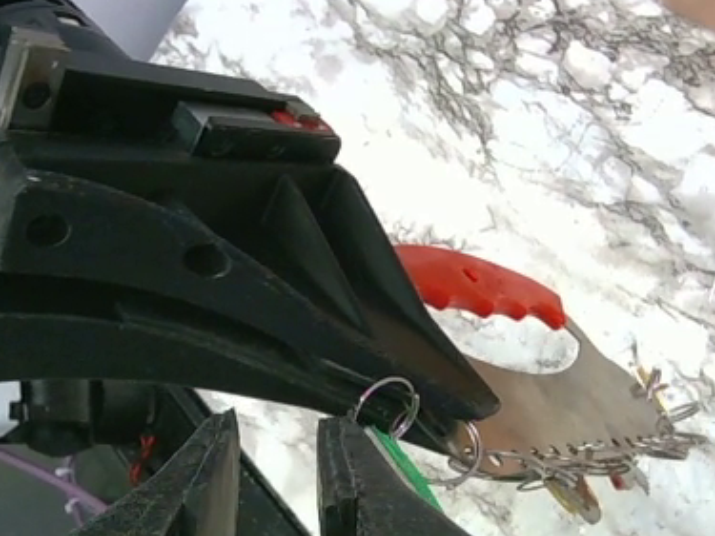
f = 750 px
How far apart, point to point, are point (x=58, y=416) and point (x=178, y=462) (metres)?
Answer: approximately 0.445 m
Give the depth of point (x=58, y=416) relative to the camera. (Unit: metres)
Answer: approximately 0.507 m
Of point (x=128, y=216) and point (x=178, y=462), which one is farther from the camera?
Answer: point (x=128, y=216)
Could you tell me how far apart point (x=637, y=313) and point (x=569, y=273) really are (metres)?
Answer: approximately 0.049 m
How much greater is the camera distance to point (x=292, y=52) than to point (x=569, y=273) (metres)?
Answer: approximately 0.161 m
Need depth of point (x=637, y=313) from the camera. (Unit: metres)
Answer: approximately 0.451 m
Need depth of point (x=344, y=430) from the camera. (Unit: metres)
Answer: approximately 0.128 m
